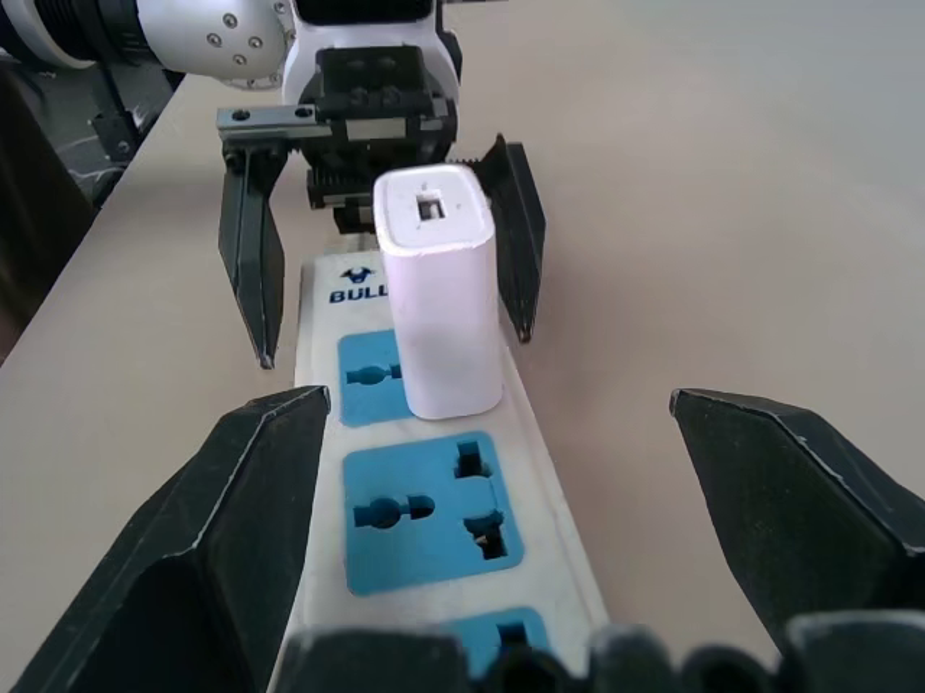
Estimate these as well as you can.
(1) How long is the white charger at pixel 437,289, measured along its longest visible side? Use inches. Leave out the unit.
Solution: 2.4
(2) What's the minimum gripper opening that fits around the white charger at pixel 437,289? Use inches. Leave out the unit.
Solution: 0.9
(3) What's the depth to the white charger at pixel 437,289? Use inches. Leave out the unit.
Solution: 4.6
